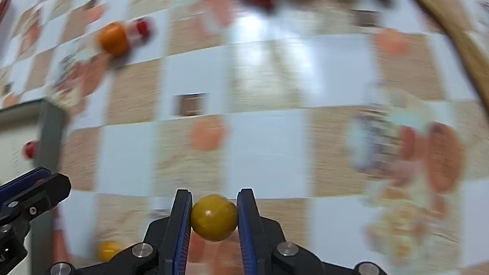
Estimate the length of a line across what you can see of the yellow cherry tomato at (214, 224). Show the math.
Actual span ≈ 2.0 cm
Opposite edges: (214, 194), (214, 242)
Span in pixels = 242 − 194 = 48 px
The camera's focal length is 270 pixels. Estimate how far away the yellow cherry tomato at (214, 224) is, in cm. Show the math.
Distance = focal length × actual span ÷ span in pixels = 270 × 2.0 ÷ 48 = 11.2 cm
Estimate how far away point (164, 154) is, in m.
0.22
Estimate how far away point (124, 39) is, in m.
0.26
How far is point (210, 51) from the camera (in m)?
0.24
